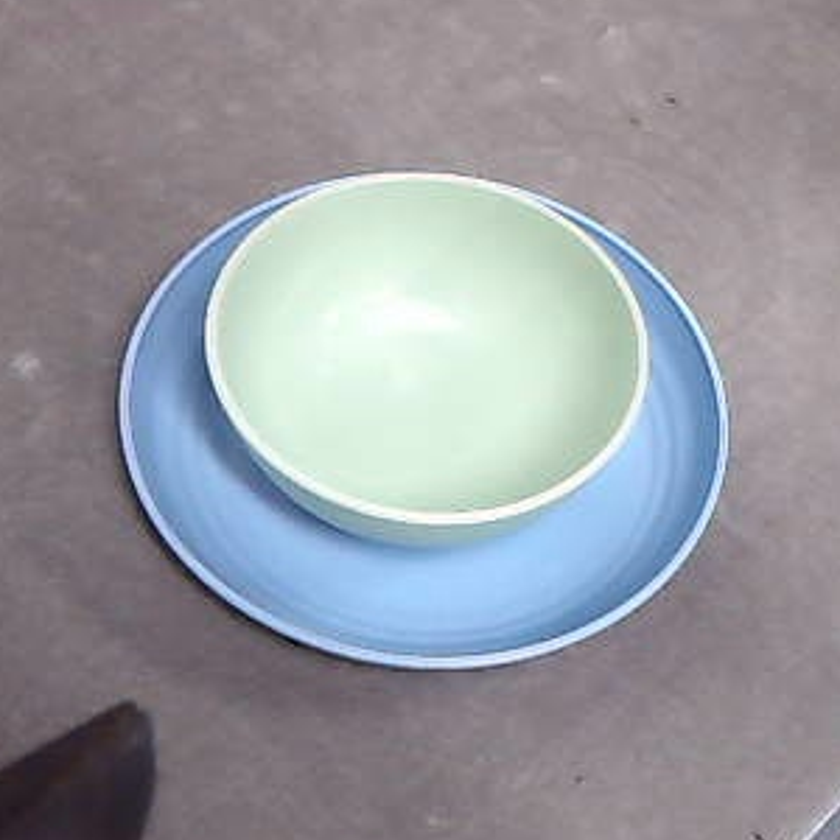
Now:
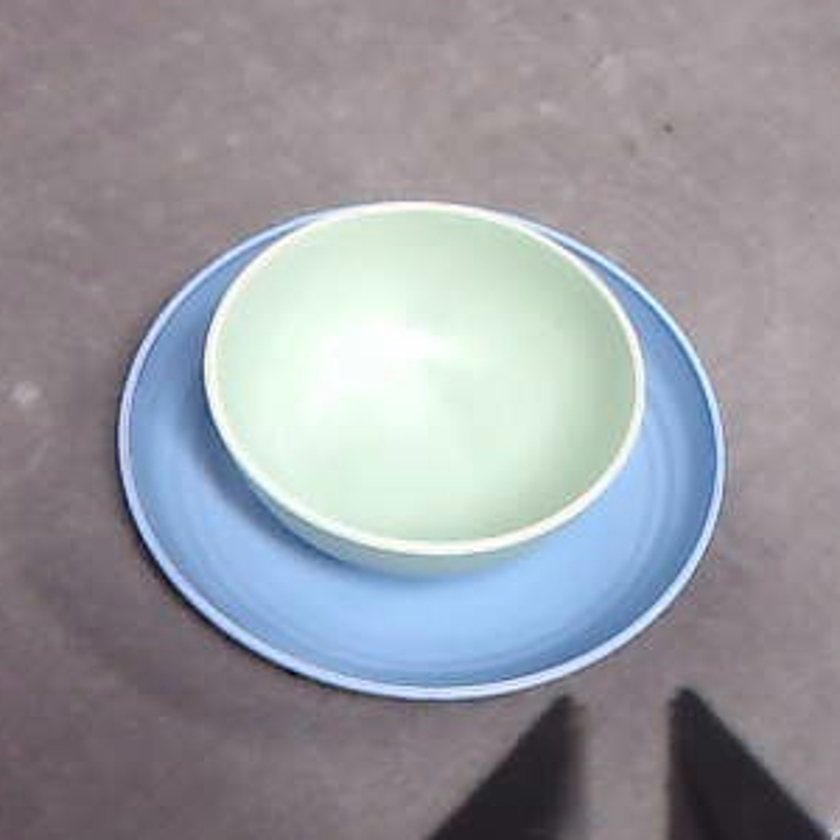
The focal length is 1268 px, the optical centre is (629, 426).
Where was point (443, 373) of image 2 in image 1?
[445, 345]
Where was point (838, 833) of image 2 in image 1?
[835, 809]
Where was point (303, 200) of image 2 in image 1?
[304, 170]
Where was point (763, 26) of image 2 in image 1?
out of view
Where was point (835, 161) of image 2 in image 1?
out of view
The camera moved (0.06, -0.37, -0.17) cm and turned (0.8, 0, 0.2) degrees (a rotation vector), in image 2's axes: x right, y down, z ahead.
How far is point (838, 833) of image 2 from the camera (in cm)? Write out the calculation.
In image 1: (835, 809)
Lens distortion: small
Without the rotation = (835, 809) rotated by (-0.8, 0, -0.2) degrees = (837, 828)
Disparity in y = 828 - 833 = -5 px, too small to triangulate
Depth ≈ 40.2 cm
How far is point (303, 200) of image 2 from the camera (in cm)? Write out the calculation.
In image 1: (304, 170)
Lens distortion: small
Without the rotation = (304, 170) rotated by (-0.8, 0, -0.2) degrees = (304, 190)
Disparity in y = 190 - 200 = -10 px
Pixels from centre = 190 - 426 = -236 px
Depth = (focal length * move down - pixels from centre * move ahead) / disparity = (1268 * (-0.37) - (-236) * (-0.17)) / (-10) = (-469.16 - 40.12) / (-10) = -509.28 / (-10) = 50.9 cm
